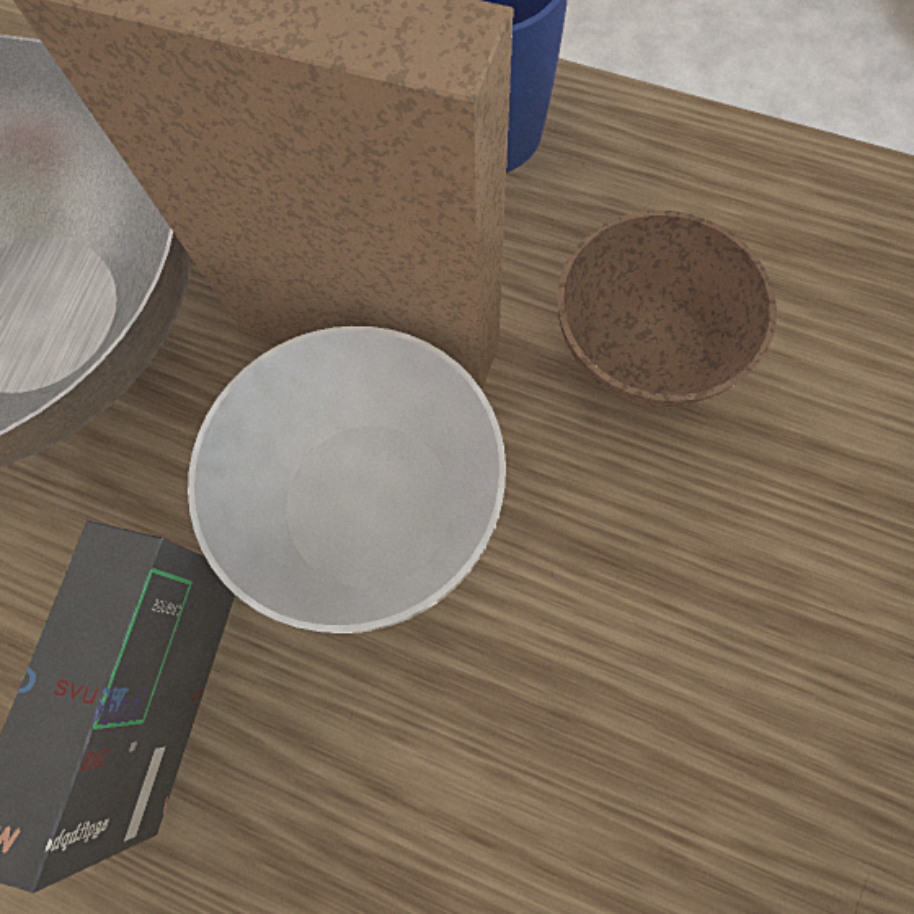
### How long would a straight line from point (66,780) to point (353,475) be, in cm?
16.5

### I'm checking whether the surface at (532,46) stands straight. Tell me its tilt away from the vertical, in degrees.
1

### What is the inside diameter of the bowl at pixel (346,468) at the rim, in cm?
12.2

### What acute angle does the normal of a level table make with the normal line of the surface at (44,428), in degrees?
85

